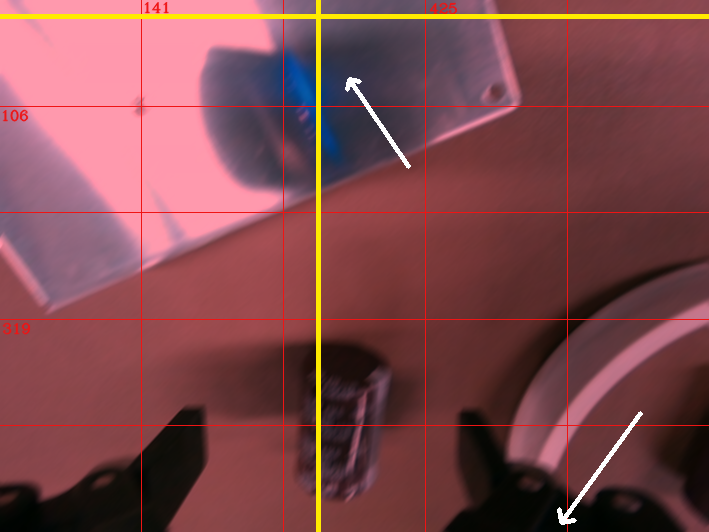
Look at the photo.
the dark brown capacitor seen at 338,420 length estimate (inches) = 2.1
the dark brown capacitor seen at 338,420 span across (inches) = 1.1
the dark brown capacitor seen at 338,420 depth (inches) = 5.4
